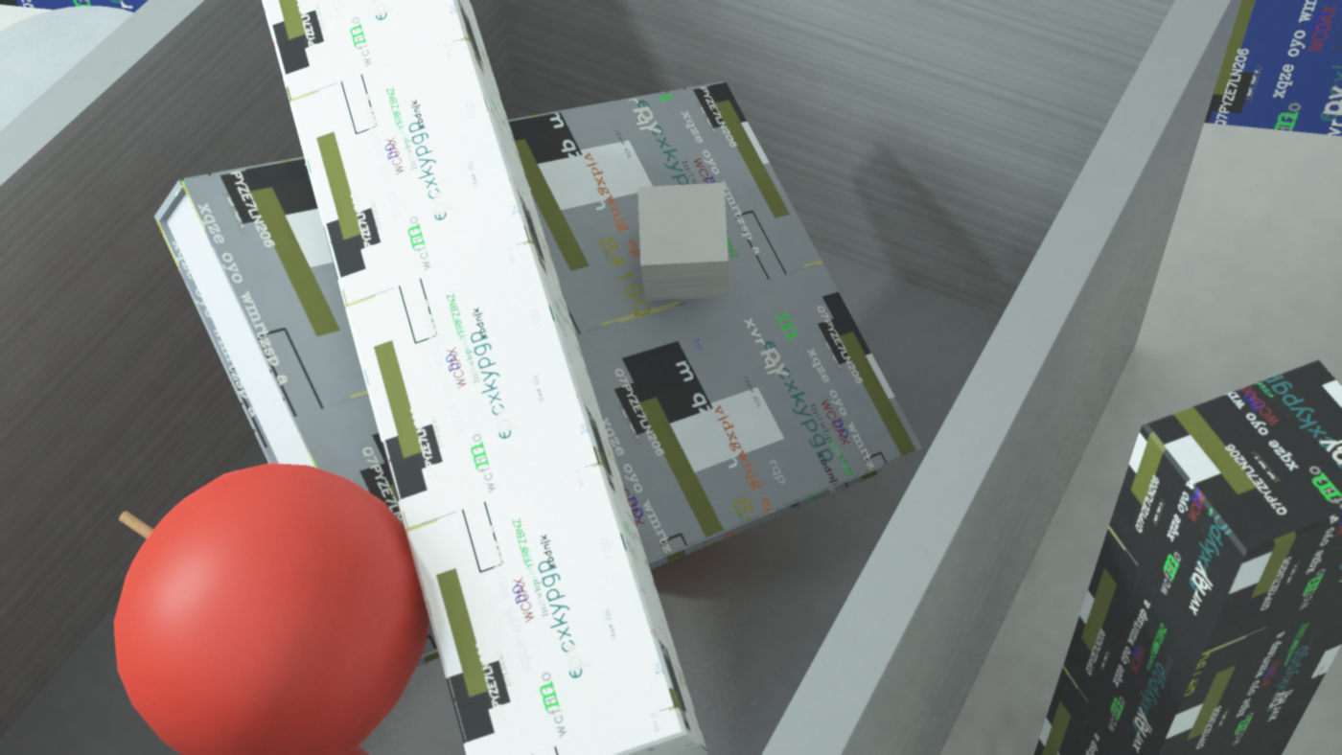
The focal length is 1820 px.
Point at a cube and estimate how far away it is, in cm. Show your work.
Position in the image: (683, 241)
Opposite edges: (680, 185), (686, 298)
Apparent span = √((686 − 680)² + (298 − 185)²) = 113 px
Actual span ≈ 3.2 cm
Depth = focal length × actual span ÷ apparent span = 1820 × 3.2 ÷ 113 = 51.5 cm
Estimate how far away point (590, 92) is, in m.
0.668
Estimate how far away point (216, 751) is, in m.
0.368
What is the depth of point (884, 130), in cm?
61.2
